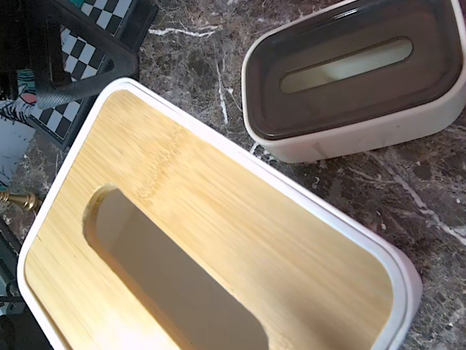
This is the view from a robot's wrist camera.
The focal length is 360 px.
Scanning the photo from its right edge to its left, does the centre come before or after the grey lid?
[A] before [B] after
B
If this photo were rotated 90 degrees counterclockwise, would the grey lid end up nearer the bottom or top?
[A] top [B] bottom
A
